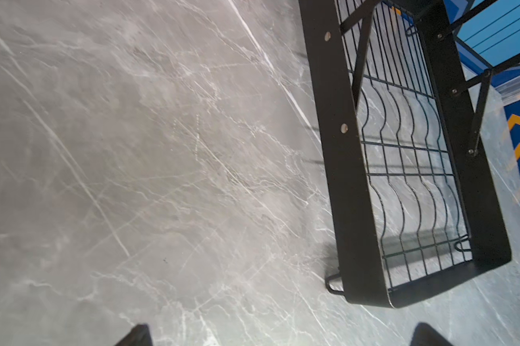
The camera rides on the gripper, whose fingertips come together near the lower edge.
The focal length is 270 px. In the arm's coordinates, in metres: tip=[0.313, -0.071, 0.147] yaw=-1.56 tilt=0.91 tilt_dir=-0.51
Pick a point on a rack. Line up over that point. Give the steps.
Rack: at (337, 160)
Going straight down, the gripper lands at: (185, 305)
Gap right in the picture ~ 0.120 m
Gap up in the picture ~ 0.118 m
Picture right, in the arm's axes = (cos(yaw), sin(yaw)) = (cos(-1.56), sin(-1.56)) = (0.011, -1.000)
Picture up, in the arm's axes = (-sin(yaw), cos(yaw)) = (1.000, 0.011)
Move = gap right * picture right + gap up * picture up = 0.120 * (0.011, -1.000) + 0.118 * (1.000, 0.011) = (0.119, -0.119) m
Goal = tip + move = (0.313, -0.071) + (0.119, -0.119) = (0.432, -0.190) m
Length of the move = sqrt(0.119**2 + (-0.119)**2) = 0.168 m
Already lined up (within 0.02 m)? 0.168 >= 0.02, so no
